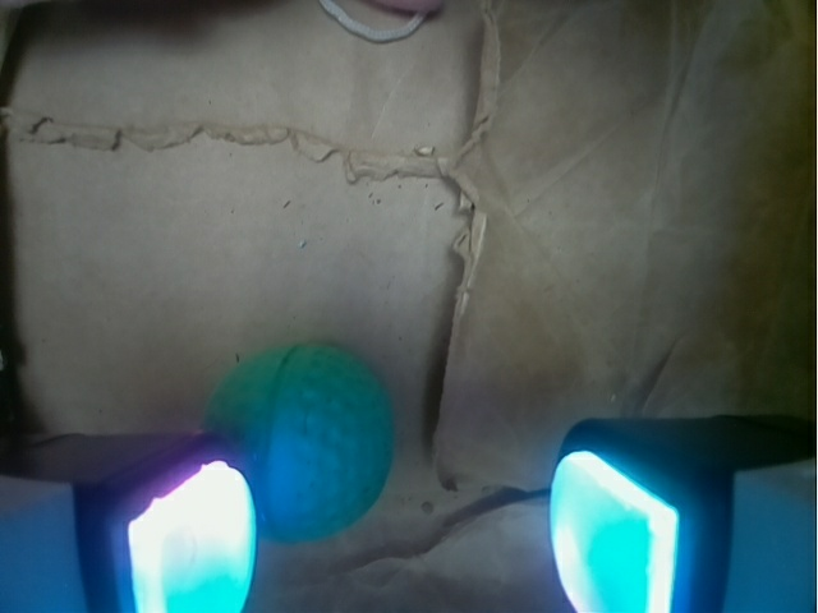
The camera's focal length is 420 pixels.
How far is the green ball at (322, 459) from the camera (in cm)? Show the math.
Physical span ≈ 3.7 cm
Edges: (266, 353), (354, 520)
Apparent span = √((354 − 266)² + (520 − 353)²) = 189 px
Depth = focal length × physical span / apparent span = 420 × 3.7 / 189 = 8.2 cm
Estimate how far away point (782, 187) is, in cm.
8.8
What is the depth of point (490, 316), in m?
0.106
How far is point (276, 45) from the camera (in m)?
0.091
